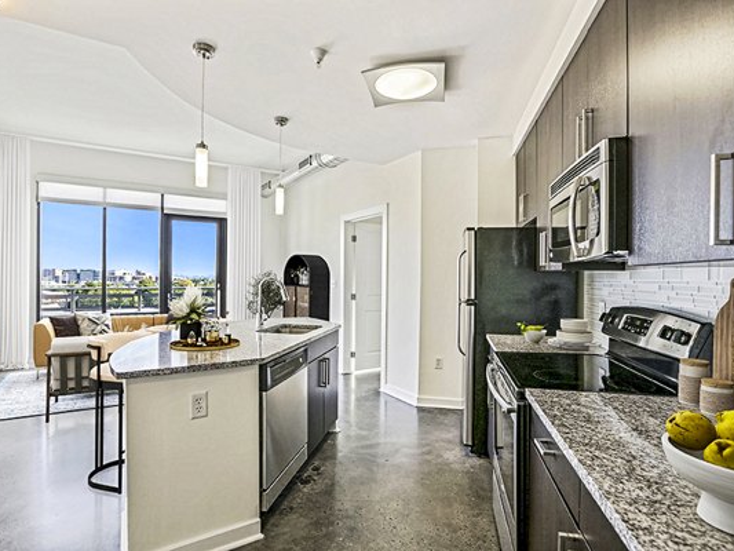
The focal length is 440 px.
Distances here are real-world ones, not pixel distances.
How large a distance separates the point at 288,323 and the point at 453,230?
6.25 ft

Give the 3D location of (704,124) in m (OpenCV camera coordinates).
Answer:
(0.81, -0.36, 1.07)

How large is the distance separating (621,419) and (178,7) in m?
2.51

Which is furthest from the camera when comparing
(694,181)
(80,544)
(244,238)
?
(244,238)

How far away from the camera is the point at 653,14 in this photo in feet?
4.38

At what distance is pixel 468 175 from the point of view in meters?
4.43

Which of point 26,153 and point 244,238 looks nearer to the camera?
point 26,153

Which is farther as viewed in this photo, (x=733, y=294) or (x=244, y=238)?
(x=244, y=238)

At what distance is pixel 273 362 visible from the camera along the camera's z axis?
2.39 meters

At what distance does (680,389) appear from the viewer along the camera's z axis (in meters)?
1.50

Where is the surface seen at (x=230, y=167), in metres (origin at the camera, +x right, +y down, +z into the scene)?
(-2.31, -1.83, 7.48)

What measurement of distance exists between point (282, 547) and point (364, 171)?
4359 millimetres

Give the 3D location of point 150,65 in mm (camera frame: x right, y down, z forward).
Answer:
(-1339, -1300, 2733)

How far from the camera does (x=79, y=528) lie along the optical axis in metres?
2.30

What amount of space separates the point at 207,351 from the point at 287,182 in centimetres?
478

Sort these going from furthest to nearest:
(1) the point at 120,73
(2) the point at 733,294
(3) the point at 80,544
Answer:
(1) the point at 120,73
(3) the point at 80,544
(2) the point at 733,294

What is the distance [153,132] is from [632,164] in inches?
226

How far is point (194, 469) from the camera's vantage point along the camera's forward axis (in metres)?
2.05

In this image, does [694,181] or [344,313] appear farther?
[344,313]

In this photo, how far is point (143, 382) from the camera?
193 cm

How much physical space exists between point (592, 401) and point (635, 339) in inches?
29.0

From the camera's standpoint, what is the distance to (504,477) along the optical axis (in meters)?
2.07

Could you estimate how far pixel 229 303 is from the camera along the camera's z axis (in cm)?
754
